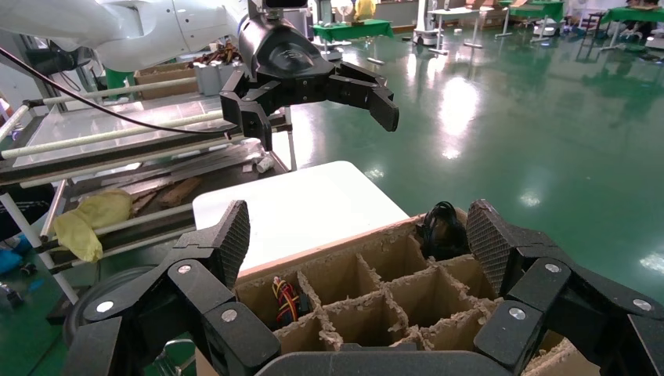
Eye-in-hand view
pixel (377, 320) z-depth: 46.9 cm
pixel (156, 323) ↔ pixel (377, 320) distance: 41.7 cm
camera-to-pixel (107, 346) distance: 7.3 cm
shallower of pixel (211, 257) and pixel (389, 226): Pixel (211, 257)
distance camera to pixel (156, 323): 9.2 cm
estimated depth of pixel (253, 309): 47.7 cm
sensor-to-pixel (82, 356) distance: 7.1 cm
